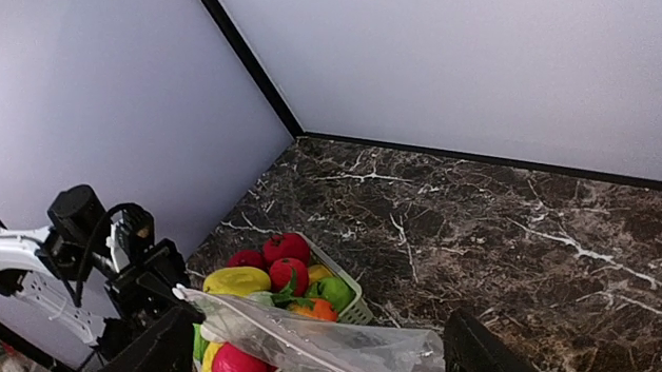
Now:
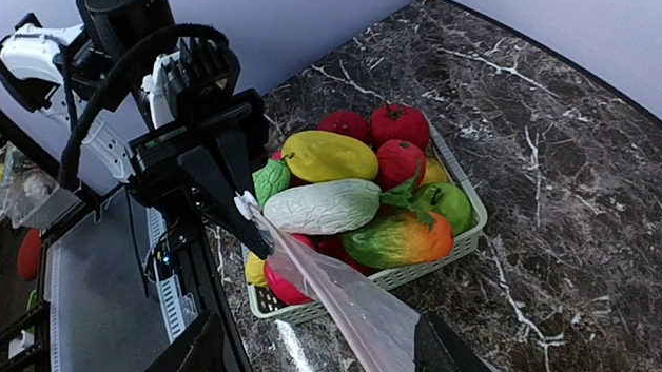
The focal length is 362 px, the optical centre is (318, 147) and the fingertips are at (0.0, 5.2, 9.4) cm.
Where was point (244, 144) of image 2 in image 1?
[170, 265]
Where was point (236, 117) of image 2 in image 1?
[162, 254]
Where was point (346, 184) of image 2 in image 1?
[247, 297]
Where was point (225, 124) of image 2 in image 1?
[157, 259]
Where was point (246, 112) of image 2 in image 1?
[166, 251]
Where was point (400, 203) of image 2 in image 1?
[285, 299]
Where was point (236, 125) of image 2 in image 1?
[163, 258]
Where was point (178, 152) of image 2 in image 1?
[135, 277]
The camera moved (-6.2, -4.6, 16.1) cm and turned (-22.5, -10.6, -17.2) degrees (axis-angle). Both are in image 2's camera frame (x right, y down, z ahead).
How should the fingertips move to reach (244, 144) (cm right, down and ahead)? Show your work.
In image 1: (170, 265)
Lens distortion: too large to triangulate
Depth by eye ~ 23.0 cm
Right of the camera = (x - centre x) * depth / focal length = (244 - 318) * 23.0 / 362 = -4.7 cm
Down from the camera = (y - centre y) * depth / focal length = (144 - 147) * 23.0 / 362 = -0.2 cm
From the fingertips = (right, down, depth) - fingertips = (-4.7, -0.2, 23.0) - (0.0, 5.2, 9.4) = (-4.7, -5.4, 13.6) cm
Between the fingers? no
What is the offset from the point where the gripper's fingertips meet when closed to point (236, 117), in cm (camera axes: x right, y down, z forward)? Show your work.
In image 1: (162, 254)
Lens distortion: too large to triangulate
Depth by eye ~ 24.3 cm
Right of the camera = (x - centre x) * depth / focal length = (236 - 318) * 24.3 / 362 = -5.5 cm
Down from the camera = (y - centre y) * depth / focal length = (117 - 147) * 24.3 / 362 = -2.0 cm
From the fingertips = (right, down, depth) - fingertips = (-5.5, -2.0, 24.3) - (0.0, 5.2, 9.4) = (-5.5, -7.2, 14.9) cm
Between the fingers? no
